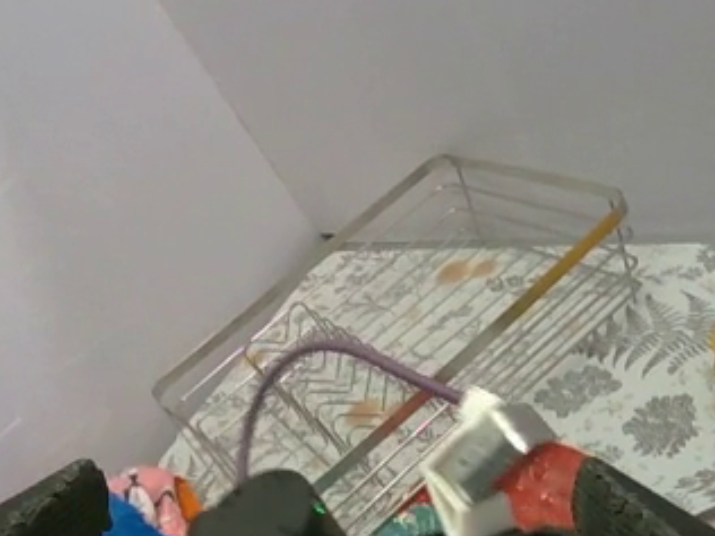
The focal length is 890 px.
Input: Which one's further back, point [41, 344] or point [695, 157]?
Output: That would be point [41, 344].
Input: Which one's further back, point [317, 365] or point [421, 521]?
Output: That would be point [317, 365].
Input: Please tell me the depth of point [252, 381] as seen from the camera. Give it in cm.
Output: Roughly 102.4 cm from the viewpoint.
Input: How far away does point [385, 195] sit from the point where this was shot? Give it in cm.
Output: Looks like 103.2 cm.
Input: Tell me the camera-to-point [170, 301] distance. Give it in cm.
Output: Estimated at 105.4 cm.
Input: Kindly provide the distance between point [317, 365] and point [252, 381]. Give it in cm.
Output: That's roughly 9.7 cm.
